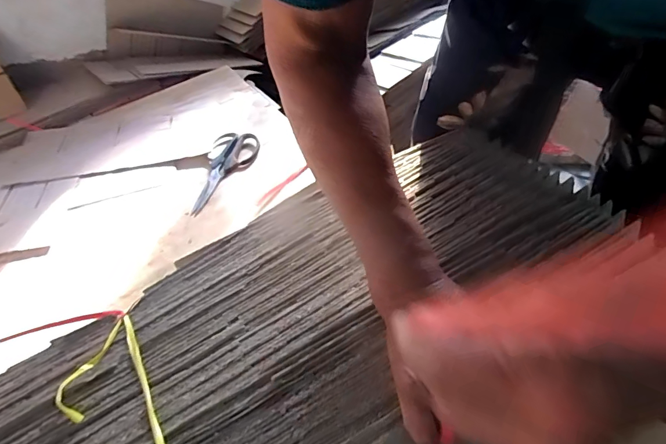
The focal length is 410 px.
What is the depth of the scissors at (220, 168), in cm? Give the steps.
Edge pixels: (189, 213), (259, 148)
Physical size parallel to the image plane ≈ 16.0 cm
Size in the image = √((259 − 189)² + (213 − 148)²) = 96 px
Distance = focal length × physical size / size in the image = 410 × 16.0 / 96 = 68.3 cm
